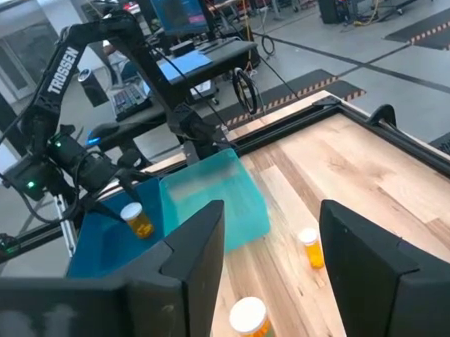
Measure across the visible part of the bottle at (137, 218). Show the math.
Actual size ≈ 7.6 cm
Edges: (127, 206), (150, 233)
Size in pixels = sqrt((150 - 127)^2 + (233 - 206)^2) = 35 px
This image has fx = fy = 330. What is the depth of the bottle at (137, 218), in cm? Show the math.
Depth = focal length * actual size / size in pixels = 330 * 7.6 / 35 = 71.7 cm
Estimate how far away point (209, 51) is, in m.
1.491
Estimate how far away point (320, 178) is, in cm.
67.4
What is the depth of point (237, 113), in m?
3.350
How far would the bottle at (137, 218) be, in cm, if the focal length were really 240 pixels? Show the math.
Depth = focal length * actual size / size in pixels = 240 * 7.6 / 35 = 52.1 cm
